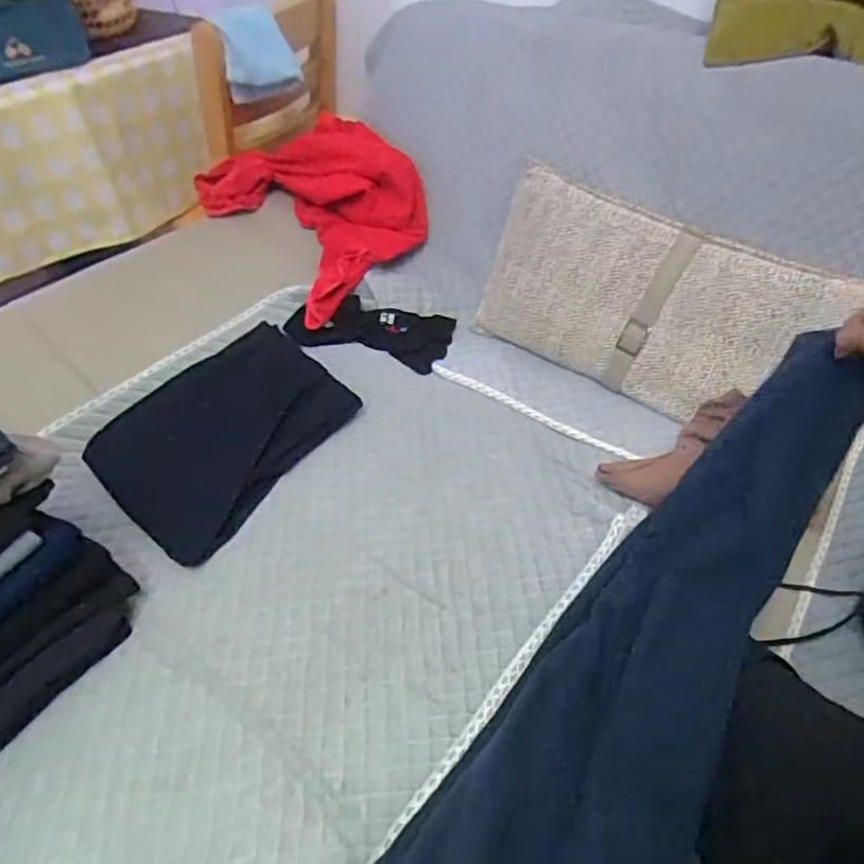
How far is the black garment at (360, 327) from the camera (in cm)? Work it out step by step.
Edge pixels: (293, 313), (448, 349)
Physical size ≈ 29.3 cm
Size in the image = √((448 - 293)² + (349 - 313)²) = 159 px
Focal length ≈ 650 px
Depth = focal length × physical size / size in the image = 650 × 29.3 / 159 = 119.8 cm
